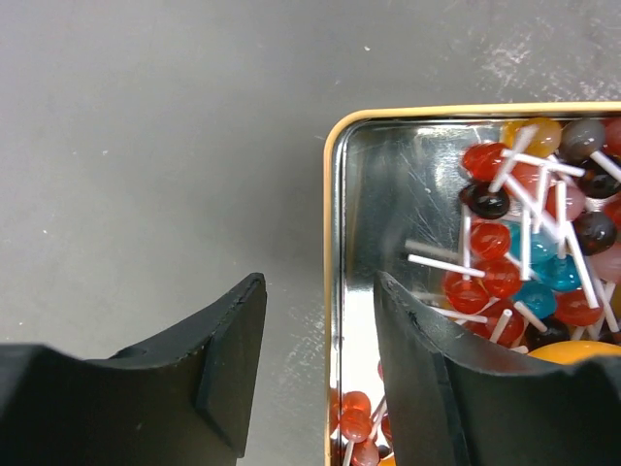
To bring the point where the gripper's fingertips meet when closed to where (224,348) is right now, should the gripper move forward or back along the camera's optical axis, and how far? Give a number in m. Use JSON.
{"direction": "back", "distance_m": 0.059}

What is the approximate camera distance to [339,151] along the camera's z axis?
0.147m

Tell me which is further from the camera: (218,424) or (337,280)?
(337,280)

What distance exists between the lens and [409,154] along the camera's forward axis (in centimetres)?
14.3

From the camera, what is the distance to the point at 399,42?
13.7cm

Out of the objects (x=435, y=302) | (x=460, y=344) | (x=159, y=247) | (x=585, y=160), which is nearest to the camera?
(x=460, y=344)

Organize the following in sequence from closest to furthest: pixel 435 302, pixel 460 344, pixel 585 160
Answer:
pixel 460 344
pixel 585 160
pixel 435 302

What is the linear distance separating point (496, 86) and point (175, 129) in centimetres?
12.8

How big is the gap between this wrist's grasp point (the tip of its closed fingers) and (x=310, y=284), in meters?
0.018

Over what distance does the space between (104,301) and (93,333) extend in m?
0.021

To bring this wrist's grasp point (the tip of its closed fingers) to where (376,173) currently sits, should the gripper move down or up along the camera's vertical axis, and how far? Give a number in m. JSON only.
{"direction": "up", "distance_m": 0.043}

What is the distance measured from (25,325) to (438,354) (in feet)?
0.732

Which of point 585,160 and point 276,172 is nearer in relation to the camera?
point 585,160

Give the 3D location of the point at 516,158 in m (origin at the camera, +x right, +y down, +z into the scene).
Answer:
(0.068, -0.025, 0.126)

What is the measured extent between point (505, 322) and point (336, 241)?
0.070m

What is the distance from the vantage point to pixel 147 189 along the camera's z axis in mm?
170

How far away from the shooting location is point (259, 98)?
0.497ft

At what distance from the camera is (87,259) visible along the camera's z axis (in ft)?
0.606

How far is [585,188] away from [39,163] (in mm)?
227

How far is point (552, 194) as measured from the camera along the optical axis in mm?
126

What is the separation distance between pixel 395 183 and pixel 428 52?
0.158 ft

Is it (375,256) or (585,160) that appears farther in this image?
(375,256)

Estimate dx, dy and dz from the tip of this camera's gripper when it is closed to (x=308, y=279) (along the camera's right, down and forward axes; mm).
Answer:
(-4, 1, 17)

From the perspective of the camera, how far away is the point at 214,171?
16.2 centimetres

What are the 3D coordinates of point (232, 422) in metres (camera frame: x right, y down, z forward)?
(-0.021, 0.049, 0.097)

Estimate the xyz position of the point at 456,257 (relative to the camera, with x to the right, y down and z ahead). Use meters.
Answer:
(0.055, 0.009, 0.146)

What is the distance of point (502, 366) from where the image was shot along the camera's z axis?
0.198 ft
